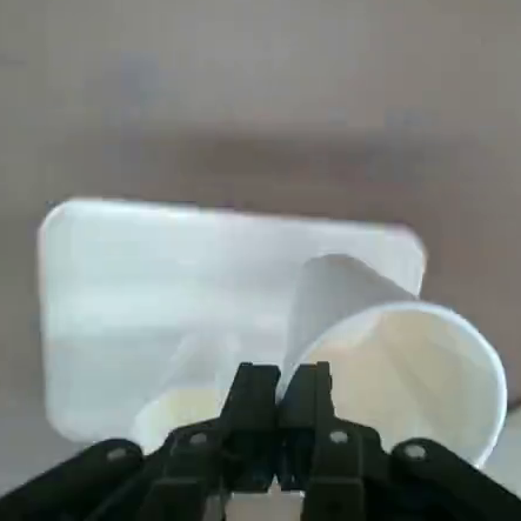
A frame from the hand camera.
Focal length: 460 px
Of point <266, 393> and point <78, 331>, point <78, 331> is lower.
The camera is 356mm above the tabletop.
